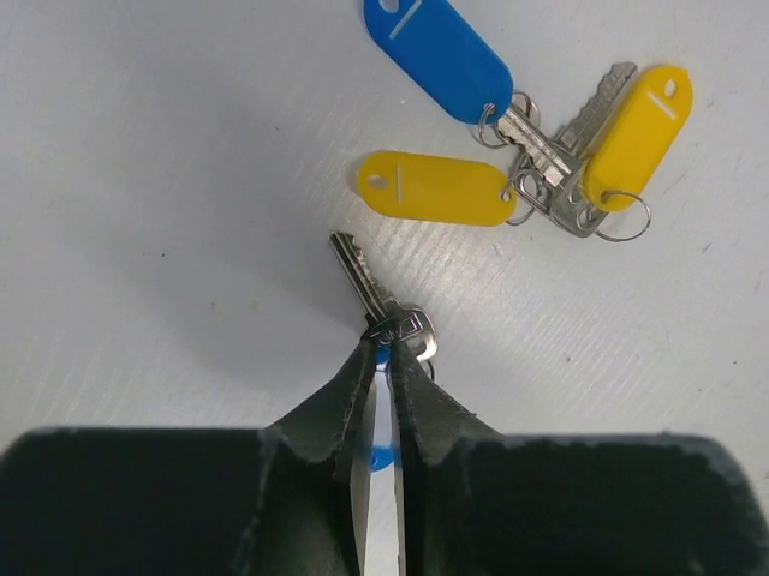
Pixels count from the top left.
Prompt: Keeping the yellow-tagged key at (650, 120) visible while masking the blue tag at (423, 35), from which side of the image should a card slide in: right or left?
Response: left

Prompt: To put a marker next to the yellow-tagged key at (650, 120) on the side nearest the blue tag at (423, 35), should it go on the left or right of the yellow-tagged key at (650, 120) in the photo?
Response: left

